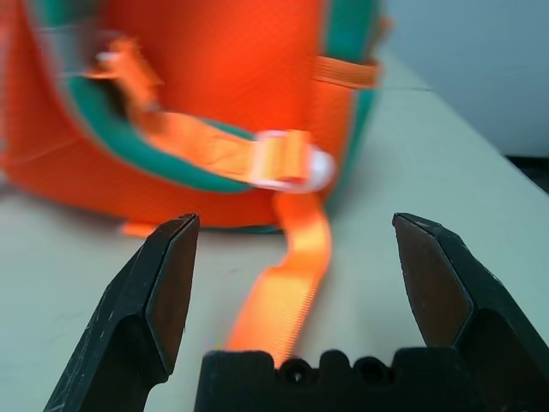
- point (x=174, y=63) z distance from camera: 16.9 centimeters
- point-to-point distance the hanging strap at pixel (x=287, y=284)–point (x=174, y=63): 12.5 centimeters
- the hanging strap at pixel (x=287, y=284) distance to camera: 16.8 centimeters
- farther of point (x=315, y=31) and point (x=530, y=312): Point (x=530, y=312)
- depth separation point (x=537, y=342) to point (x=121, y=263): 14.1 centimeters
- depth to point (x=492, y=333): 7.4 centimeters
